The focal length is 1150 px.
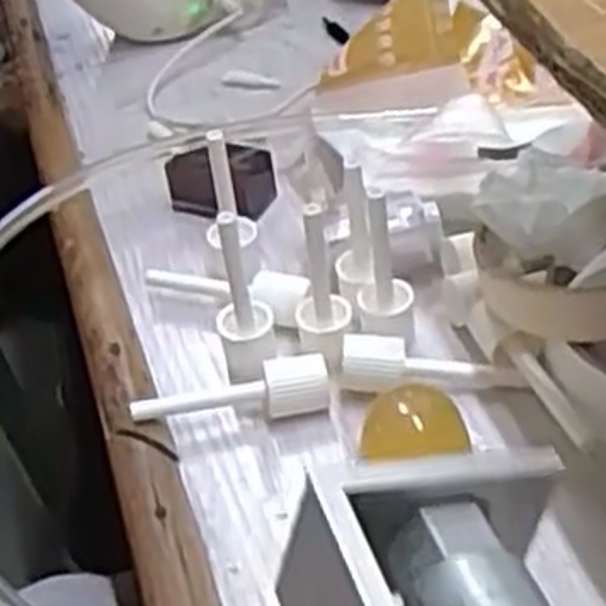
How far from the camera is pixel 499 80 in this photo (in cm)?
48.3

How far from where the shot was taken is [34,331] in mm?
1375

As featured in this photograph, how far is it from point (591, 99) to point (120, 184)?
0.252 metres

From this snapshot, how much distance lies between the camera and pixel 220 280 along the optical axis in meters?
0.430

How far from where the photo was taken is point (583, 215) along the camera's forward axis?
0.372 metres

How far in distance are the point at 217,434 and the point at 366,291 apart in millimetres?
70

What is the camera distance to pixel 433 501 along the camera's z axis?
0.845 feet

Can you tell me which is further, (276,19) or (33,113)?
(276,19)

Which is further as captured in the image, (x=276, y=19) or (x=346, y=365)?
(x=276, y=19)

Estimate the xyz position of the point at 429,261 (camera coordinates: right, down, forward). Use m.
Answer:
(0.047, -0.016, 0.428)

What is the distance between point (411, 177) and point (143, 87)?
6.90 inches

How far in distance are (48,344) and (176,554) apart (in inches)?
41.43

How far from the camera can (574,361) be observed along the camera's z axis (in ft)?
1.180

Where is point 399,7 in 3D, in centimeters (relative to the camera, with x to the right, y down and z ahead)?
(4.0, -12.3, 47.0)

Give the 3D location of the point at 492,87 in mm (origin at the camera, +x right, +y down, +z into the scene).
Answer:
(81, -91, 484)

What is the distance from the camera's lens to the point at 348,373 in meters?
0.388

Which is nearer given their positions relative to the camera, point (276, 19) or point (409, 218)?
point (409, 218)

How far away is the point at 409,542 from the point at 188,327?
0.188 metres

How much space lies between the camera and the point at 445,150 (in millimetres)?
424

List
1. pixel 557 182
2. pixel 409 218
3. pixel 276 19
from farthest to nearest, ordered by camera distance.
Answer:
pixel 276 19 → pixel 409 218 → pixel 557 182

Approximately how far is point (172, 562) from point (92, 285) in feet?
0.429

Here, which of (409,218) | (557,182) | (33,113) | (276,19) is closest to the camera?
(557,182)

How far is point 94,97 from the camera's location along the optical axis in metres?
0.567
